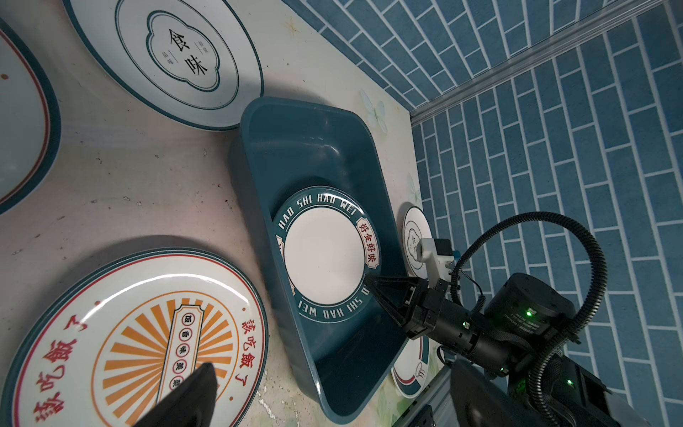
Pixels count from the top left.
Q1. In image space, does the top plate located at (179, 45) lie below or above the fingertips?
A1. The top plate located at (179, 45) appears above the fingertips in the image.

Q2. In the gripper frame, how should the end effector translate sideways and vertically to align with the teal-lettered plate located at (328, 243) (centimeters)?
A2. It's 0.2 centimeters left and 8.5 centimeters down in the gripper's frame.

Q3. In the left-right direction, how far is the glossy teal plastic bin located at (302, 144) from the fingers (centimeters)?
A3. Just about 4.2 centimeters left.

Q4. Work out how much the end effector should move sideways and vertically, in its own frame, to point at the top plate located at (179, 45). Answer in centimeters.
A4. To center the top plate located at (179, 45) on the tool axis, the gripper moves 16.4 centimeters left and 14.3 centimeters up.

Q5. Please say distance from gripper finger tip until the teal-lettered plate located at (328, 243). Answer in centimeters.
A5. Something like 26.4 centimeters.

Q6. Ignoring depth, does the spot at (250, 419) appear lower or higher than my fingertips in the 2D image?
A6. In the 2D image, the spot at (250, 419) appears lower than the fingertips.

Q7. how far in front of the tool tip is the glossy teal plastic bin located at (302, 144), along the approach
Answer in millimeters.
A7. Something like 325 millimeters.

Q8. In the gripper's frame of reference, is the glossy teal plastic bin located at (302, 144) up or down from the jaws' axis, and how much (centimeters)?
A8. Move 3.7 centimeters up.

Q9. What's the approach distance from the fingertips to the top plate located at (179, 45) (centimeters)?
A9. Roughly 26.1 centimeters ahead of the tips.

